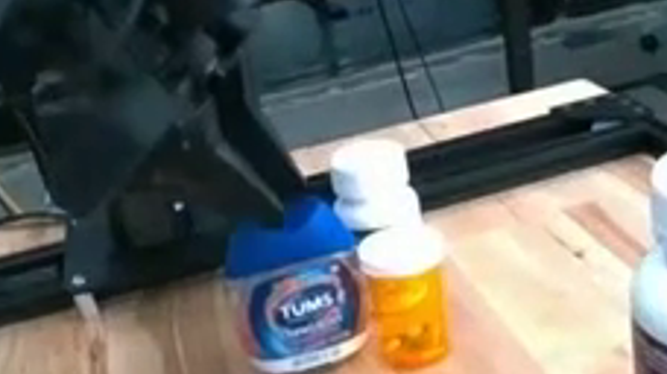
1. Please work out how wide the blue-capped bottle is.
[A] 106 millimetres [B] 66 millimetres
B
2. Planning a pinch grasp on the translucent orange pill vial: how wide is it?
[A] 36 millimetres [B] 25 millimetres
A
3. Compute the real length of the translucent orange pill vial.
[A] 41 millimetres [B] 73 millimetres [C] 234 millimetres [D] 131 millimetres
B
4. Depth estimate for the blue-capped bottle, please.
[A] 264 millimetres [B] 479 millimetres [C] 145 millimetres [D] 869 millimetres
B
